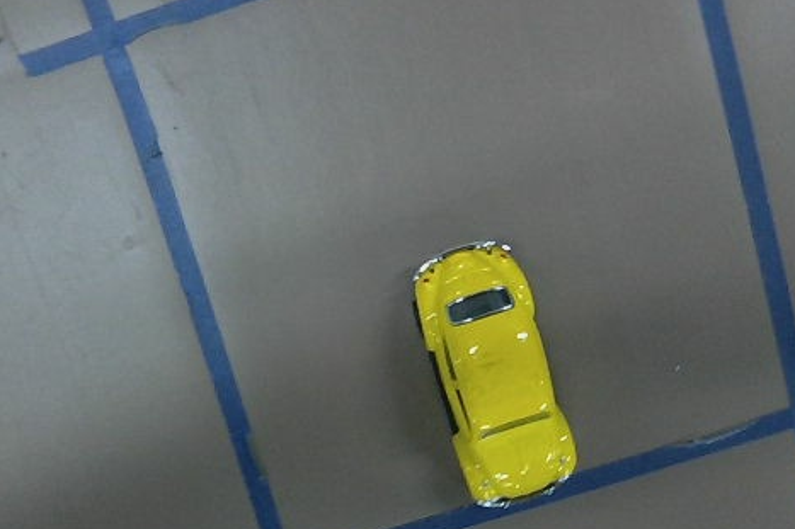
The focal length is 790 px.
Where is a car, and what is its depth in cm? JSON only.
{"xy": [474, 303], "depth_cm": 31.5}
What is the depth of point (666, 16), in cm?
32.4
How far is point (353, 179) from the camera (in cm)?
33.3
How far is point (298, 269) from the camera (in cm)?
33.9
